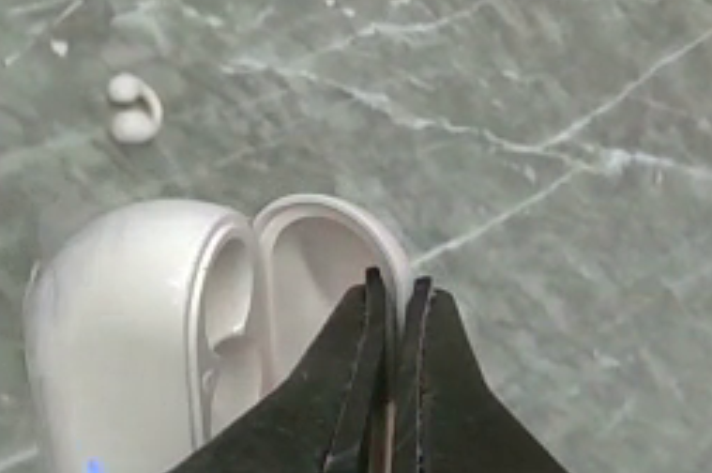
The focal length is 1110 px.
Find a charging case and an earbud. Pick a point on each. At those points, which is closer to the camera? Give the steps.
Charging case: at (173, 313), depth ≈ 12.7 cm
Earbud: at (136, 122), depth ≈ 44.3 cm
Compare the depths: 12.7 < 44.3
Closer to the camera: charging case
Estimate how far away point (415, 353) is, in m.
0.12
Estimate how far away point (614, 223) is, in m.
0.58
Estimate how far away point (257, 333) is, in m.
0.14
